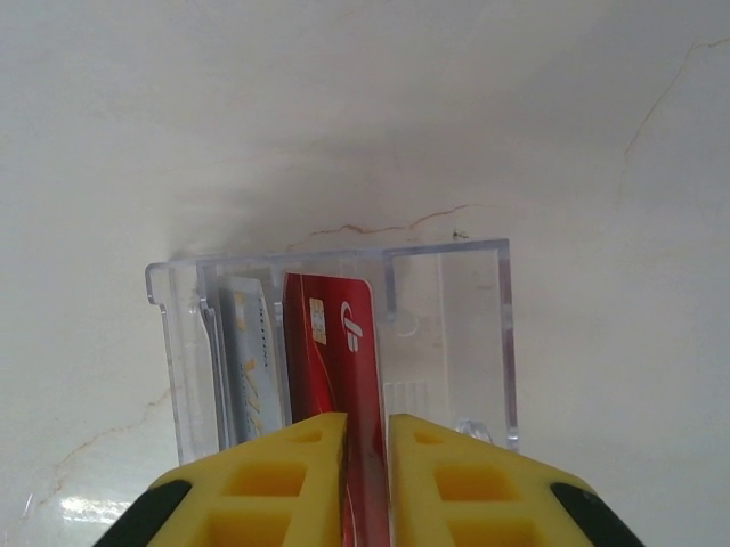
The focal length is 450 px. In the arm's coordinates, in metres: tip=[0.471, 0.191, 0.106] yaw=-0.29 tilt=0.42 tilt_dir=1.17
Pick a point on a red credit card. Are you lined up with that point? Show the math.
Red credit card: at (327, 310)
Where the gripper would land: (369, 433)
Gap right in the picture ≈ -0.009 m
Gap up in the picture ≈ 0.026 m
Picture right, in the arm's axes = (cos(yaw), sin(yaw)) = (cos(-0.29), sin(-0.29)) = (0.958, -0.286)
Picture up, in the arm's axes = (-sin(yaw), cos(yaw)) = (0.286, 0.958)
Move = gap right × picture right + gap up × picture up = -0.009 × (0.958, -0.286) + 0.026 × (0.286, 0.958) = (-0.001, 0.027) m
New position = tip + move = (0.471, 0.191) + (-0.001, 0.027) = (0.470, 0.218) m
Distance to move = √((-0.001)² + 0.027²) = 0.027 m
Lined up (within 0.02 m)? 0.027 ≥ 0.02, so no
